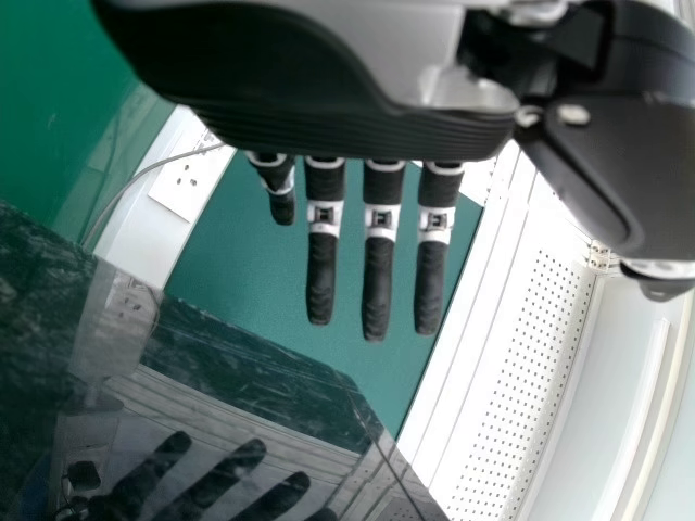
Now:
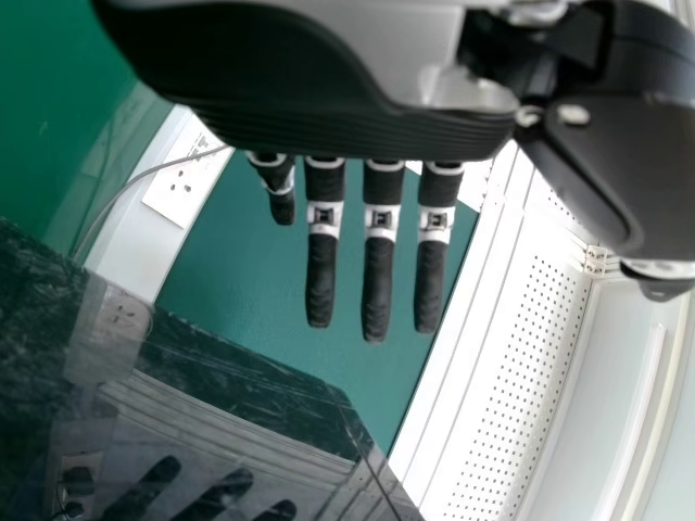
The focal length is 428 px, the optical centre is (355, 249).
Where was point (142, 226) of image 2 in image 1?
[149, 220]
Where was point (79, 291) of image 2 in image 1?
[90, 276]
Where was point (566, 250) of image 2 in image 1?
[570, 244]
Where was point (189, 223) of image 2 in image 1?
[195, 217]
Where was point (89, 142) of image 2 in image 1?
[97, 135]
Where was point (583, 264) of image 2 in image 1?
[587, 258]
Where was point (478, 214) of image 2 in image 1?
[482, 208]
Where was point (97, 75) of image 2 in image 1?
[105, 69]
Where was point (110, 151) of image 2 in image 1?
[117, 145]
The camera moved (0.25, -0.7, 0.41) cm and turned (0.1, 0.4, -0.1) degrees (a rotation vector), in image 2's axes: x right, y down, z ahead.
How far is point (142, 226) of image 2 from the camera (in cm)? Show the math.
Match in image 1: (149, 220)
Lens distortion: too large to triangulate
Estimated depth: about 46.9 cm
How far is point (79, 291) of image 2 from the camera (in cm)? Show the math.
Match in image 1: (90, 276)
Lens distortion: too large to triangulate
Estimated depth: about 17.9 cm
